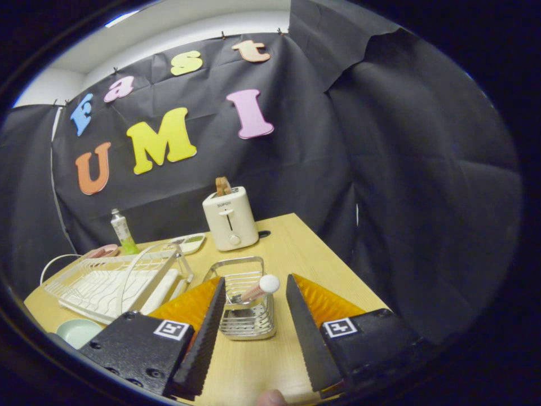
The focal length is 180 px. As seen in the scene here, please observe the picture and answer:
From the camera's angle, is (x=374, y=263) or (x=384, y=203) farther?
(x=374, y=263)

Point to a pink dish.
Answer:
(101, 251)

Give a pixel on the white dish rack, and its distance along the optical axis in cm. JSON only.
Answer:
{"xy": [115, 281], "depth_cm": 27.3}

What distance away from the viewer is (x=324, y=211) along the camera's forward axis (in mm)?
845

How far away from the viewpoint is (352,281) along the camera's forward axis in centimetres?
23.8

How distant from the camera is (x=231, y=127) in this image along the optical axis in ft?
2.431

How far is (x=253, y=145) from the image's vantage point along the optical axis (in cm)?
76.8

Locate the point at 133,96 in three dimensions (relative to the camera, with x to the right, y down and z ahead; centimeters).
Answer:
(-74.2, -70.4, 59.9)

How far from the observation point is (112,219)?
45.1cm

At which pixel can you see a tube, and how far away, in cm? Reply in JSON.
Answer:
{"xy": [123, 229], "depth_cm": 46.9}

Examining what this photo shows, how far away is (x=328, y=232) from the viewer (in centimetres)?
86.5

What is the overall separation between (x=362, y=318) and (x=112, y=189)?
1045 millimetres

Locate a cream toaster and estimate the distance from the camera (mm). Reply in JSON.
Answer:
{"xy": [231, 219], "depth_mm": 440}

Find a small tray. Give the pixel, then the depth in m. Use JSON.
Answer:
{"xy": [190, 242], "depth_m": 0.540}

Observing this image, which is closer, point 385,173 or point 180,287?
point 180,287

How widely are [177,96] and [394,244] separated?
4.121 feet

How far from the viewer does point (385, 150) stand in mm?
553

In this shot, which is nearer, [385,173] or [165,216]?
[385,173]

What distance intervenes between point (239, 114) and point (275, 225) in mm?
592

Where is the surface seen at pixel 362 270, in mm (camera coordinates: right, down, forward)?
(510, 418, 837)

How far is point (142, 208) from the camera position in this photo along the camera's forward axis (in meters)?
0.705

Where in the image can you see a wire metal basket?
[244, 304]

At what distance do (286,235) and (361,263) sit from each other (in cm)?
63.9
